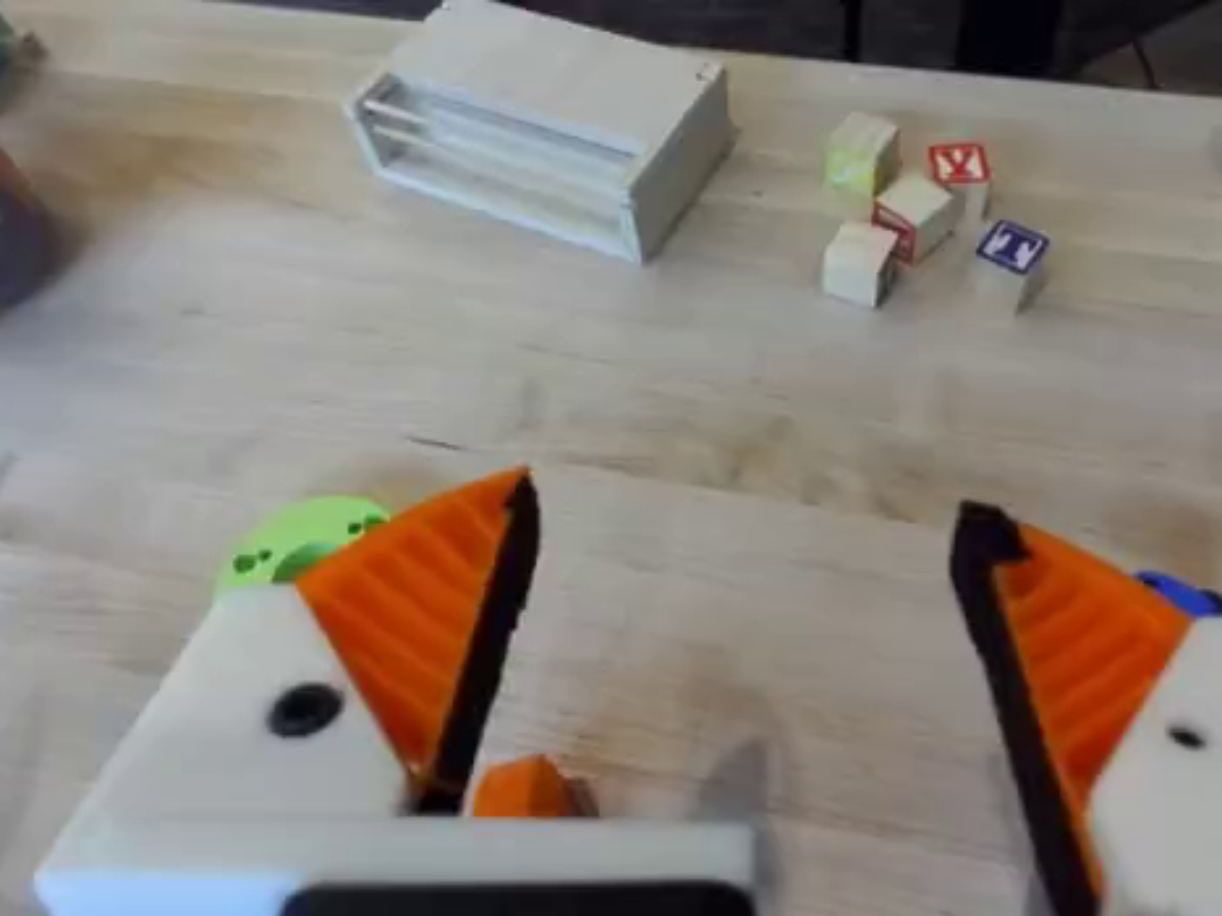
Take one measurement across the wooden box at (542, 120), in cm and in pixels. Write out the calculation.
True span ≈ 19.2 cm
Opposite edges: (384, 72), (709, 172)
Apparent span = sqrt((709 - 384)^2 + (172 - 72)^2) = 340 px
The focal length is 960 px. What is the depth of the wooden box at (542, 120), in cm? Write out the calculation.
Depth = focal length * true span / apparent span = 960 * 19.2 / 340 = 54.2 cm
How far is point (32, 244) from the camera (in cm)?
53.1
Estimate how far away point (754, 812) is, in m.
0.37
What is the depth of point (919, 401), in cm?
46.9
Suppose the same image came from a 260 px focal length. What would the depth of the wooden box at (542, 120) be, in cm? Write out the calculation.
Depth = focal length * true span / apparent span = 260 * 19.2 / 340 = 14.7 cm
